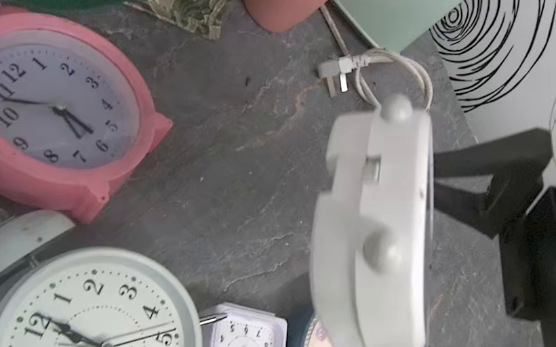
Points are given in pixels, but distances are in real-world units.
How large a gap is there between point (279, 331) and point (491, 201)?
0.587ft

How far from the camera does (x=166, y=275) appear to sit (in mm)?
275

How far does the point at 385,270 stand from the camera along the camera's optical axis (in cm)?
14.2

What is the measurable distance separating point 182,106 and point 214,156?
1.75 inches

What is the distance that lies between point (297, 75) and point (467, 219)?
285 millimetres

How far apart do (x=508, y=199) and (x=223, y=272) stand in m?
0.217

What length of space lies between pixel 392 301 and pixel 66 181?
0.208m

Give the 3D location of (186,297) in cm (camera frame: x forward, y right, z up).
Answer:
(27.6, -5.2, -7.0)

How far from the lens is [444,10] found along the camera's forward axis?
51.3 cm

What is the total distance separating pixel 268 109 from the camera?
17.64 inches

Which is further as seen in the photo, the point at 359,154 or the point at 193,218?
the point at 193,218

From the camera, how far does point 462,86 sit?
74.5 centimetres

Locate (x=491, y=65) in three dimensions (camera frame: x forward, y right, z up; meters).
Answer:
(0.700, 0.345, 0.161)

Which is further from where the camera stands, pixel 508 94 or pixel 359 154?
pixel 508 94

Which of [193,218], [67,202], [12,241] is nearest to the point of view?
[12,241]

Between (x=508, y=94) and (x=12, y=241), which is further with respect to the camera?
(x=508, y=94)

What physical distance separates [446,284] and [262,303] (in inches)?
10.11

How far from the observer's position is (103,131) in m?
0.321

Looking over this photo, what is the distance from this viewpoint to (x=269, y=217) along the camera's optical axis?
1.314ft

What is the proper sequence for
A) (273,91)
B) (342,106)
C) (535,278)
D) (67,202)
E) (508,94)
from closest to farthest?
(535,278) < (67,202) < (273,91) < (342,106) < (508,94)

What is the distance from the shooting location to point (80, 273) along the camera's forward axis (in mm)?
263

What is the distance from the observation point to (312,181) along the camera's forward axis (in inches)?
17.52

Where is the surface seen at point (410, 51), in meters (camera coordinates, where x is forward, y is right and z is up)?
(0.650, 0.194, 0.163)
